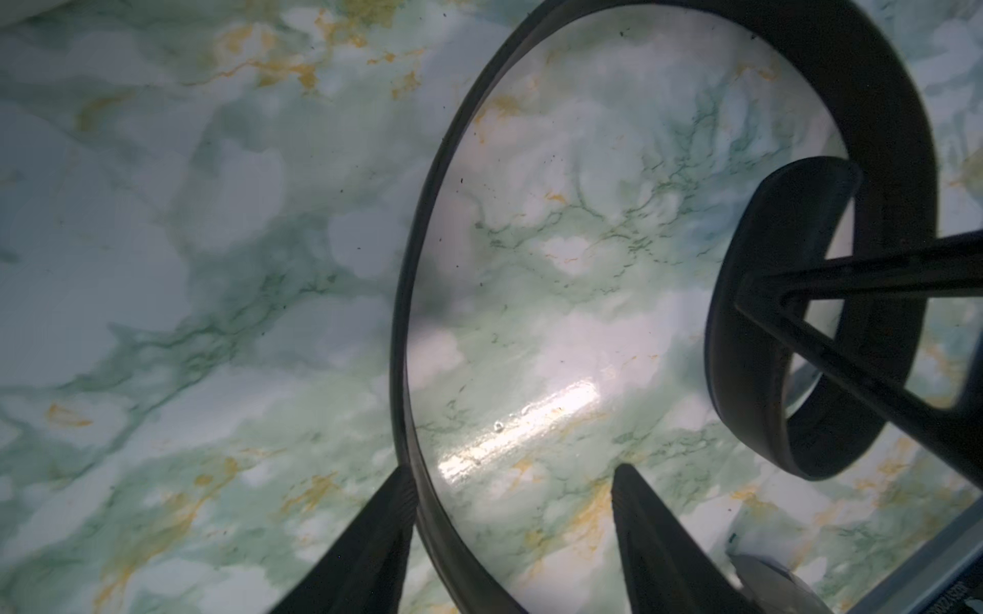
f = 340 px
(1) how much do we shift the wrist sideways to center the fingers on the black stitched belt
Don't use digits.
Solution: right: six inches
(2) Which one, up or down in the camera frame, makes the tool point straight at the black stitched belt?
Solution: up
